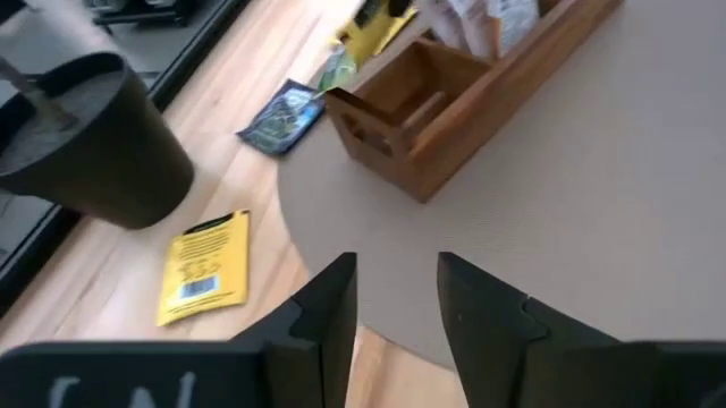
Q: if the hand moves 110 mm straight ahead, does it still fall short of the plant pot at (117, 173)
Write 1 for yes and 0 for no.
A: 1
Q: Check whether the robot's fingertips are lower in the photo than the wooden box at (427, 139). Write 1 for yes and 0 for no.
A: 1.
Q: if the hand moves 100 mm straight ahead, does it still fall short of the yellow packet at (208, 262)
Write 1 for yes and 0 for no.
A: 1
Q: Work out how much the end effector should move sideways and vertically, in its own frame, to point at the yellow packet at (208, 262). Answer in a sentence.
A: The sideways and vertical offset from the gripper's axis to the yellow packet at (208, 262) is 121 mm to the left and 68 mm down.
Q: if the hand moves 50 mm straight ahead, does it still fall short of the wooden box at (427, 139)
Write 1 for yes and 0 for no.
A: 1
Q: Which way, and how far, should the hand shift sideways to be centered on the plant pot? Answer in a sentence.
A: The left/right displacement of the plant pot relative to the tool tip is 182 mm to the left.
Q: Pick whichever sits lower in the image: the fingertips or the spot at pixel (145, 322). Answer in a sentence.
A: The spot at pixel (145, 322) is lower in the image.
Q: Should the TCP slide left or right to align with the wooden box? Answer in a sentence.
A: To bring the tool in line with the wooden box, nudge it right.
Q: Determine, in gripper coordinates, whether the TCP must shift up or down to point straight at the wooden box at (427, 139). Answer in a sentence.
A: For pointing at the wooden box at (427, 139), the required vertical shift in gripper coordinates is up.
